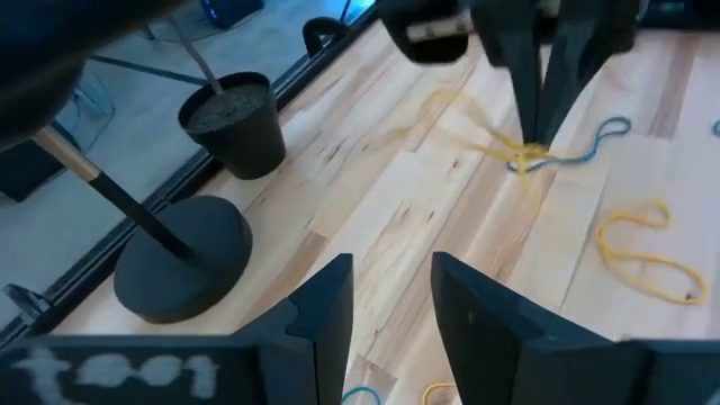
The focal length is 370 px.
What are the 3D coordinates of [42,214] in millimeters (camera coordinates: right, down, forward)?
(-1707, 43, 1920)

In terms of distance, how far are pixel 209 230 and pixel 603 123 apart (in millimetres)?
458

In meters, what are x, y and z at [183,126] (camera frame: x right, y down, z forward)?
(-0.213, -0.095, 0.432)

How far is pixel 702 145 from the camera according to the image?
35.8 centimetres

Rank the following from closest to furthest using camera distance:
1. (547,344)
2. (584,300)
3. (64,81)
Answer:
(547,344)
(64,81)
(584,300)

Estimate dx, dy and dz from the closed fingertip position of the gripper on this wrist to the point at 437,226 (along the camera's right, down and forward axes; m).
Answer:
(0.066, 0.002, 0.261)

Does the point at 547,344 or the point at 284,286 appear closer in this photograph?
the point at 547,344

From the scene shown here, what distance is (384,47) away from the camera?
62.3 cm

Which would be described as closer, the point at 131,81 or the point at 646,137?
the point at 646,137

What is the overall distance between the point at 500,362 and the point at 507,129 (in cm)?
41.4

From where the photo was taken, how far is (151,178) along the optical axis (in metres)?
1.89

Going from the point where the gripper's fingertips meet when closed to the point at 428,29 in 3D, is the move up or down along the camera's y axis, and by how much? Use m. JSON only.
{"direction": "up", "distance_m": 0.127}

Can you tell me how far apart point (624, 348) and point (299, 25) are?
2.92m

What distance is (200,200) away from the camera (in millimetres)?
439

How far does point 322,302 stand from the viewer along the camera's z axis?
0.239 feet

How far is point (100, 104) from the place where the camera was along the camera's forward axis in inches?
98.89

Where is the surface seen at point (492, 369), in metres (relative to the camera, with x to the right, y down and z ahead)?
(0.025, 0.031, 0.069)

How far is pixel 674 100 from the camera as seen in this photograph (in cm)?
40.3

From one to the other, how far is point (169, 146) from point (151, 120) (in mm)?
394

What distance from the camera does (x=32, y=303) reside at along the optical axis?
396 mm

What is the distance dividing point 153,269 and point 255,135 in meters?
0.18

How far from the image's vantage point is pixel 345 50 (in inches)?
25.46

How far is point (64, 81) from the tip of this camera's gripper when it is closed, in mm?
250

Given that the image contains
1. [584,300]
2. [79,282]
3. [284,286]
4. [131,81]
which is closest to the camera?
[584,300]

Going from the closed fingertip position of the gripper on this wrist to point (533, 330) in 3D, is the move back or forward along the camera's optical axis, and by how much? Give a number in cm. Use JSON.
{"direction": "back", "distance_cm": 4.8}

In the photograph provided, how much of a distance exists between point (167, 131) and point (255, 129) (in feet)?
6.73

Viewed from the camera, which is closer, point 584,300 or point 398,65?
point 584,300
